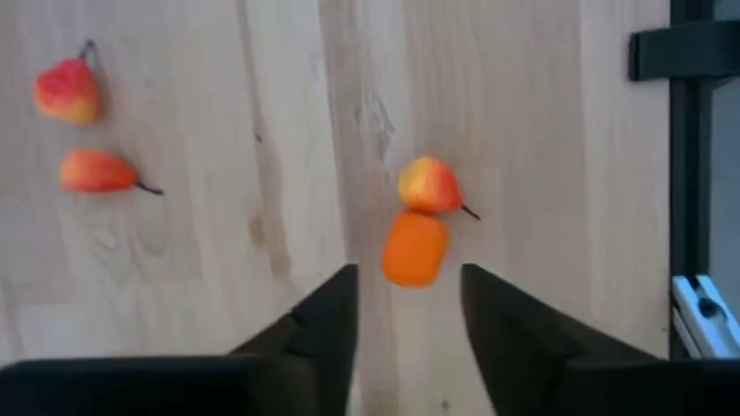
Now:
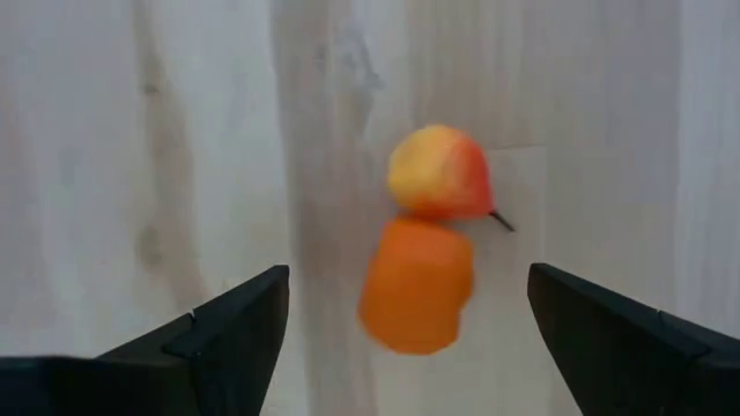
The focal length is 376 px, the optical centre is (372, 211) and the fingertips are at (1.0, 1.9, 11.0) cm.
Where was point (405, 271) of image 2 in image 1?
[407, 241]
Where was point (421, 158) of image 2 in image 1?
[415, 178]
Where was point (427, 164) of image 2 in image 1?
[418, 182]
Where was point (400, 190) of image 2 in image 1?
[404, 195]
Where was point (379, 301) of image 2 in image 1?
[393, 259]
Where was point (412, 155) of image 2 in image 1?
[410, 176]
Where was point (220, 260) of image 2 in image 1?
[299, 237]
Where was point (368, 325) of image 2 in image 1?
[386, 272]
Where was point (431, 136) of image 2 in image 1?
[421, 165]
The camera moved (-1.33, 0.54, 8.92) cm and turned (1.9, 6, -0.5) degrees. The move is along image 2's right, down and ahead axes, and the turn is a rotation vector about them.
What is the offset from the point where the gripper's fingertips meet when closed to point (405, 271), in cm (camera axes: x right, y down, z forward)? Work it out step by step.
Same point in image 1: (407, 241)
Lens distortion: small
Without the rotation = (407, 241) rotated by (-1.9, -6, 0.5) degrees = (367, 254)
Shift in x = 367 - 405 = -38 px
Pixels from centre = 367 - 372 = -5 px
Depth = (focal length · move right - pixels from centre · move ahead) / shift = (376 · (-1.33) - (-5) · 8.92) / (-38) = (-500.08 - (-44.6)) / (-38) = -455.48 / (-38) = 12.0 cm
Right of the camera = (x - centre x) · depth / focal length = (405 - 372) · 12.0 / 376 = 1.1 cm
Down from the camera = (y - centre y) · depth / focal length = (271 - 211) · 12.0 / 376 = 1.9 cm
From the fingertips = (right, down, depth) - fingertips = (1.1, 1.9, 12.0) - (1.0, 1.9, 11.0) = (0.1, 0.0, 1.0) cm
If I closed now, would that point be between the fingertips? maybe
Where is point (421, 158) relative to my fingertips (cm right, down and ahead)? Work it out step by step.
Same point in image 1: (415, 178)
Lens distortion: small
Without the rotation = (415, 178) rotated by (-1.9, -6, 0.5) degrees = (376, 191)
Shift in x = 376 - 421 = -45 px
Pixels from centre = 376 - 372 = 4 px
Depth = (focal length · move right - pixels from centre · move ahead) / shift = (376 · (-1.33) - 4 · 8.92) / (-45) = (-500.08 - 35.68) / (-45) = -535.76 / (-45) = 11.9 cm
Right of the camera = (x - centre x) · depth / focal length = (421 - 372) · 11.9 / 376 = 1.6 cm
Down from the camera = (y - centre y) · depth / focal length = (158 - 211) · 11.9 / 376 = -1.7 cm
From the fingertips = (right, down, depth) - fingertips = (1.6, -1.7, 11.9) - (1.0, 1.9, 11.0) = (0.6, -3.6, 0.9) cm
If I closed now, would that point be between the fingertips? no
